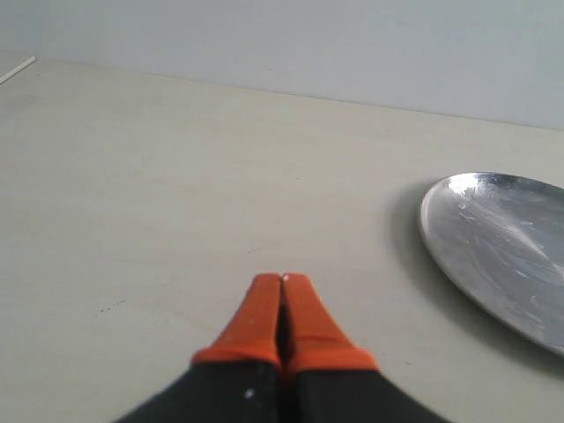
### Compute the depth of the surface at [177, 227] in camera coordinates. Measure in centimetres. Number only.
38.2

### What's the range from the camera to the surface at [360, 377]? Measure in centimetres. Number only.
7.2

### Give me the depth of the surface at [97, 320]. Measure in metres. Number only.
0.298

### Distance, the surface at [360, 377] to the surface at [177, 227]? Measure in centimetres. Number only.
32.7

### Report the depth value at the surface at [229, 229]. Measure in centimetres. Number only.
39.0

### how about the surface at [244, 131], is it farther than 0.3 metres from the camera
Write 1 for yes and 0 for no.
1

